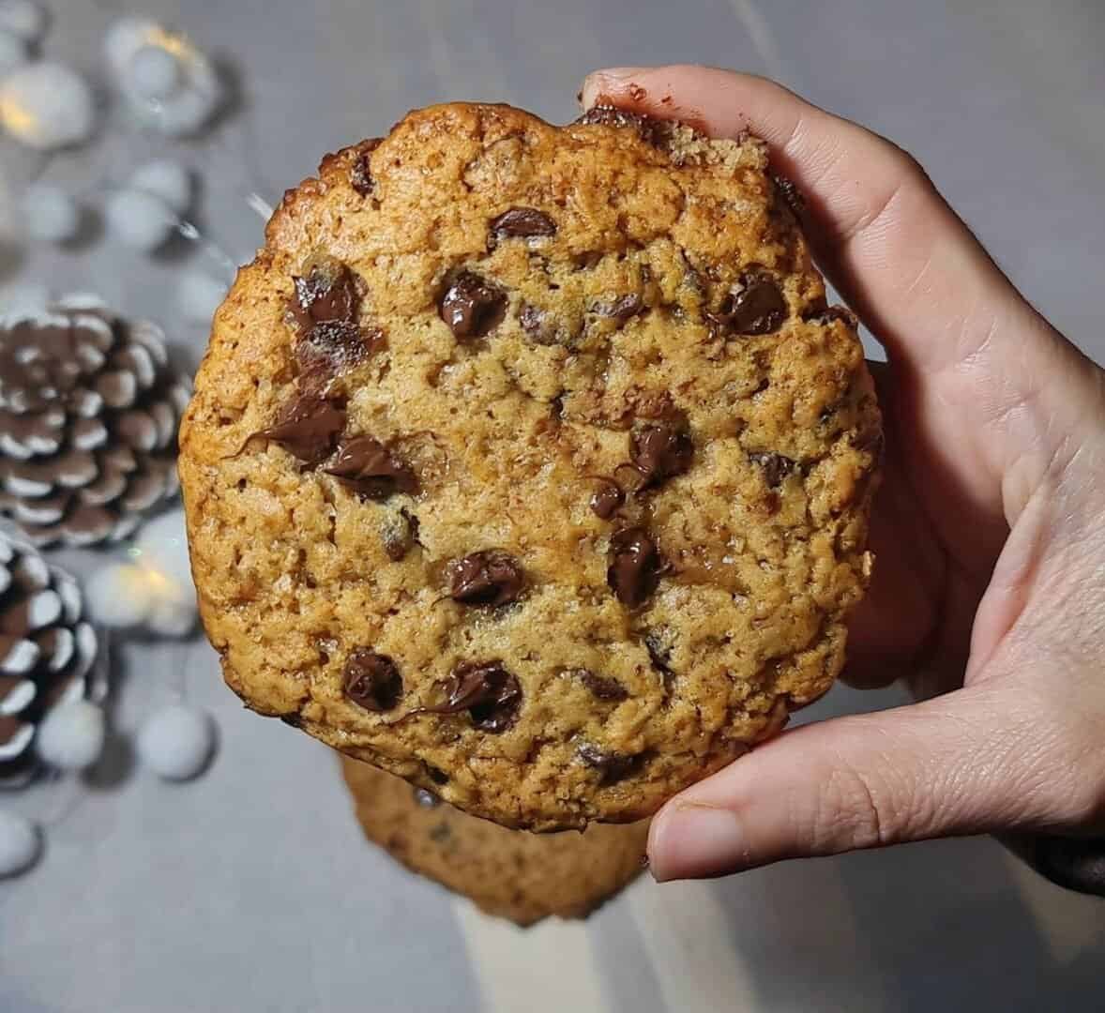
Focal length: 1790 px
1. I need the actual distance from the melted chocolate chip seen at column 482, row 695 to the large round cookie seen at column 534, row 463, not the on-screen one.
3.5cm.
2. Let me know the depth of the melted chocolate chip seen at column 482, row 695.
26.4cm.
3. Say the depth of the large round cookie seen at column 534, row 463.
26.2cm.
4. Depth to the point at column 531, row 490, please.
26.2cm.
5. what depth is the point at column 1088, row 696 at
28.0cm.
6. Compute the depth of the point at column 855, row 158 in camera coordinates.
31.2cm.
